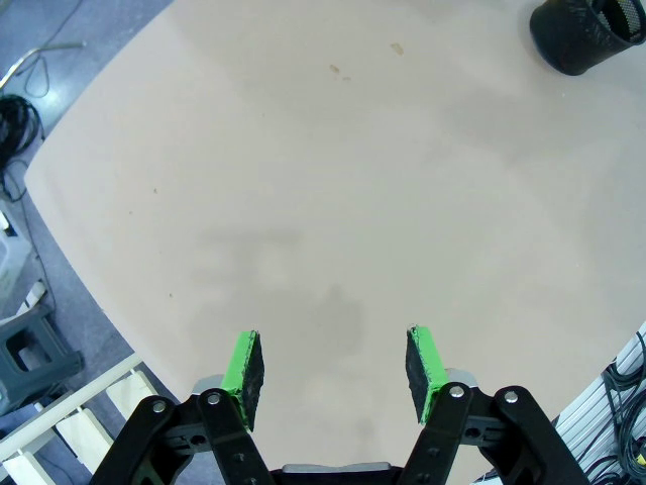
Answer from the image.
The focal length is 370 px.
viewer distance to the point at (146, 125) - 0.292 m
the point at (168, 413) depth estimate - 0.094 m
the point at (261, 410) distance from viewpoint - 0.321 m
